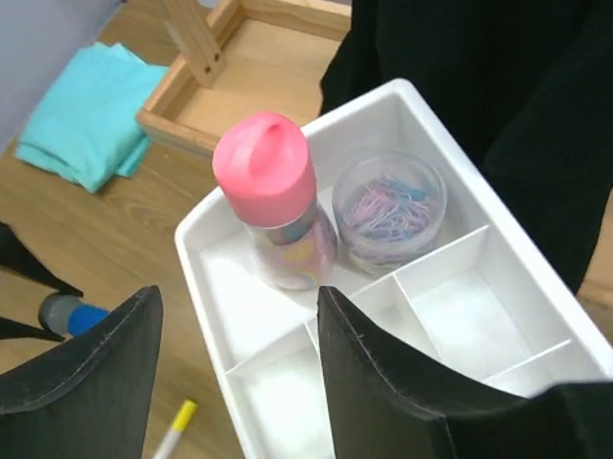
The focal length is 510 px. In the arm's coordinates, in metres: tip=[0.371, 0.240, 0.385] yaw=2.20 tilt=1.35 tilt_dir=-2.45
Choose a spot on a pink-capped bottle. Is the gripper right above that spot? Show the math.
Pink-capped bottle: at (262, 164)
Spot straight below the gripper: (366, 428)
Offset right in the picture ≈ -0.001 m
Offset up in the picture ≈ 0.069 m
Picture right, in the arm's axes = (cos(yaw), sin(yaw)) = (cos(2.20), sin(2.20)) = (-0.589, 0.808)
Picture up, in the arm's axes = (-sin(yaw), cos(yaw)) = (-0.808, -0.589)
Move = offset right · picture right + offset up · picture up = -0.001 · (-0.589, 0.808) + 0.069 · (-0.808, -0.589) = (-0.055, -0.041) m
Target = tip + move = (0.371, 0.240) + (-0.055, -0.041) = (0.316, 0.199) m
Length of the move = √((-0.055)² + (-0.041)²) = 0.069 m
Lined up (within 0.02 m)? 0.069 ≥ 0.02, so no
